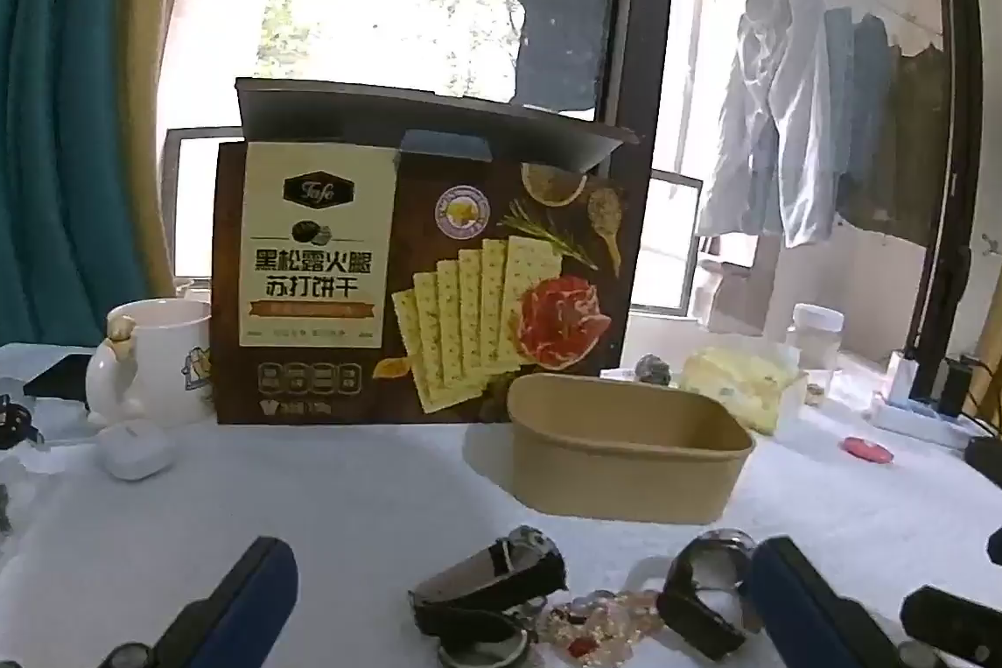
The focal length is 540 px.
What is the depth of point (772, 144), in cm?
142.2
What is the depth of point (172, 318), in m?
0.38
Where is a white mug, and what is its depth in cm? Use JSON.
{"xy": [150, 370], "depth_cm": 32.6}
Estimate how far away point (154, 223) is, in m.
0.42
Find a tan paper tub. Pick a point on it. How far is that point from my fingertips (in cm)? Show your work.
Where the fingertips would meet: at (518, 524), depth ≈ 13.1 cm
Tan paper tub: at (597, 450), depth ≈ 30.6 cm
Ahead = object depth - fingertip depth = 30.6 - 13.1 = 17.5 cm
Right of the fingertips ≈ 4.5 cm
Down from the fingertips ≈ 0.3 cm
Total distance = sqrt(ahead^2 + right^2 + down^2) = sqrt(17.5^2 + 4.5^2 + 0.3^2) = 18.1 cm
